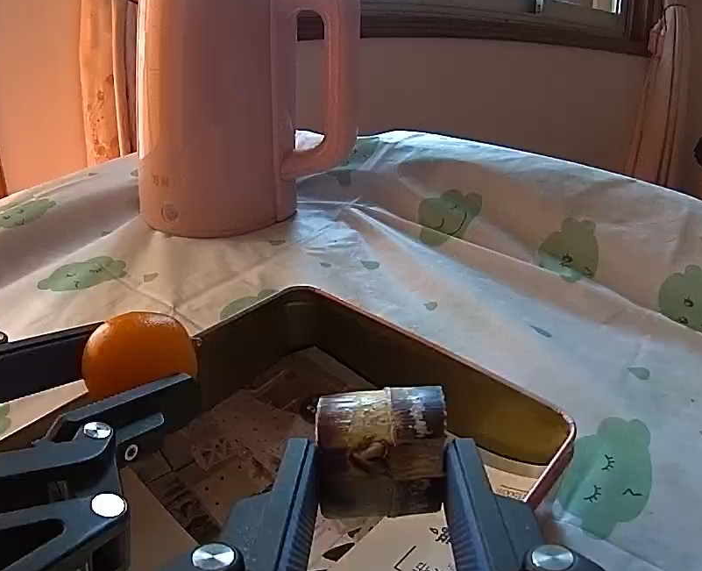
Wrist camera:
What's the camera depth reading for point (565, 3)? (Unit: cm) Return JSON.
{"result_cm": 165.3}

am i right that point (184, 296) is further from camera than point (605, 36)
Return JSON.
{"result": false}

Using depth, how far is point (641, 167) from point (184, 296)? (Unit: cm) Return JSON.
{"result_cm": 218.9}

